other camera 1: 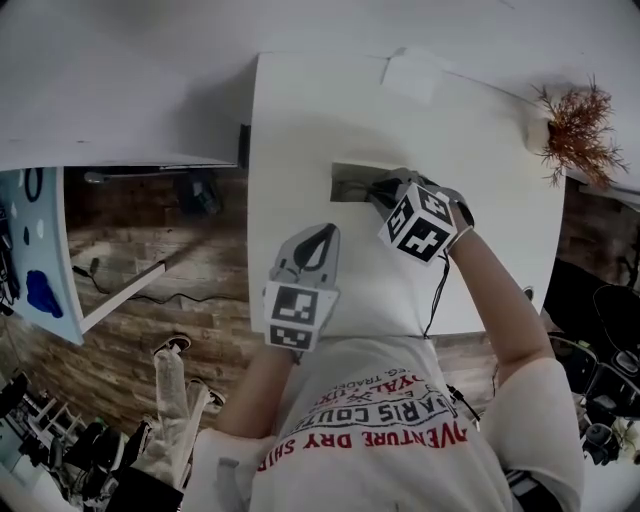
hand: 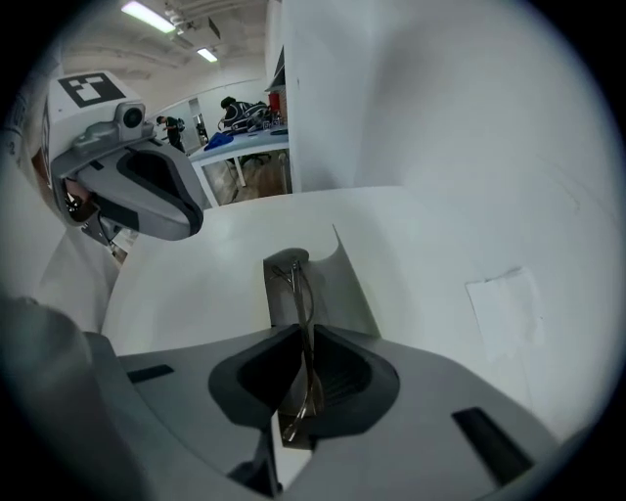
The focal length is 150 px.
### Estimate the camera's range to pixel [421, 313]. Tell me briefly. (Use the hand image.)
It's about 5.2 inches away.

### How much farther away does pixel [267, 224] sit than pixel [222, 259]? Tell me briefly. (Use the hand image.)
Looks like 1.5 inches.

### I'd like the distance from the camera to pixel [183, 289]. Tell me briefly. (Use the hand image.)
Maybe 5.7 inches.

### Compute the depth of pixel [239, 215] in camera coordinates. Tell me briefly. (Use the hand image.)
Roughly 8.9 inches.

